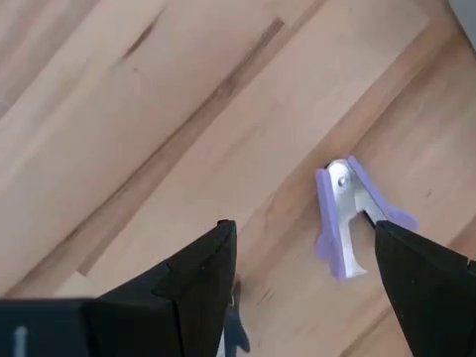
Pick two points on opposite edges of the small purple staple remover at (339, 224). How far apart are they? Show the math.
Actual size ≈ 4.1 cm
Edges: (316, 245), (378, 191)
Size in the image = sqrt((378 - 316)^2 + (245 - 191)^2) = 82 px
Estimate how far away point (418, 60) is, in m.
0.154
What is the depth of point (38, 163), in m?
0.139
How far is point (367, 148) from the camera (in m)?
0.158
